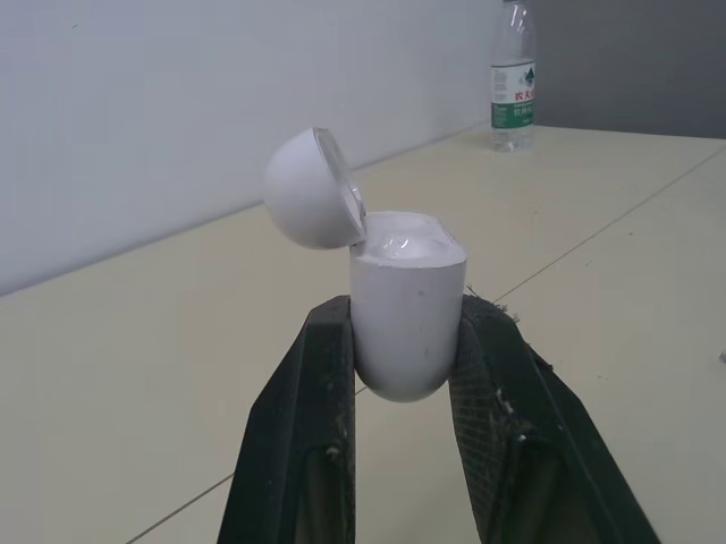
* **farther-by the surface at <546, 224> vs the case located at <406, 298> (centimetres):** 37
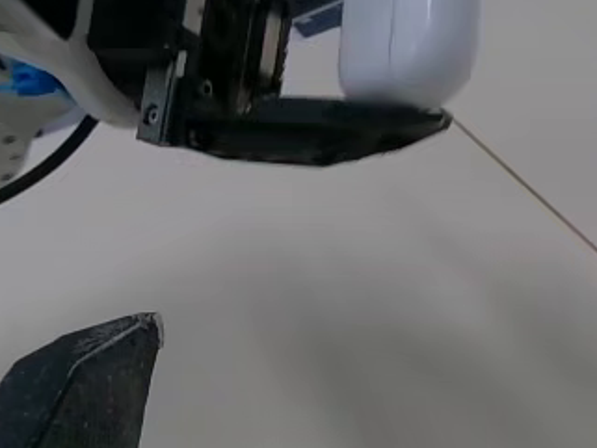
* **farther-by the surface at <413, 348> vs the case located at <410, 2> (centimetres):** 16
